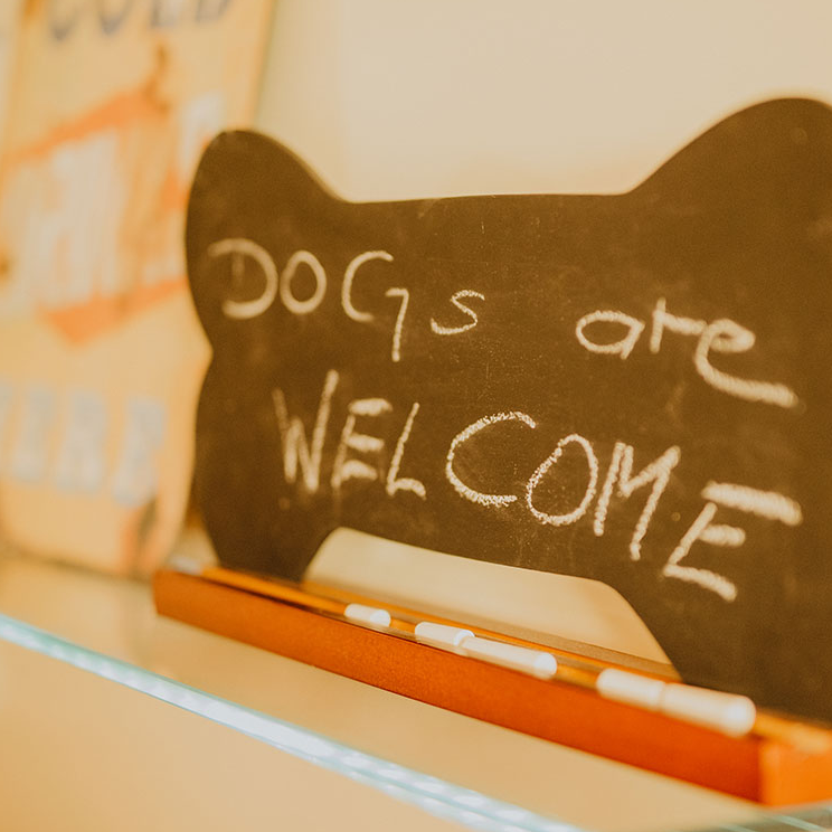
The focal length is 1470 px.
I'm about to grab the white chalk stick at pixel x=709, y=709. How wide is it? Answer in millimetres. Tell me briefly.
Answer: About 11 mm, judging by the image.
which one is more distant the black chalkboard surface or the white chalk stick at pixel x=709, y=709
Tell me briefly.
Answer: The black chalkboard surface sits farther back.
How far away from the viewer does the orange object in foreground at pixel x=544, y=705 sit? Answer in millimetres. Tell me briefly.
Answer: Roughly 495 mm.
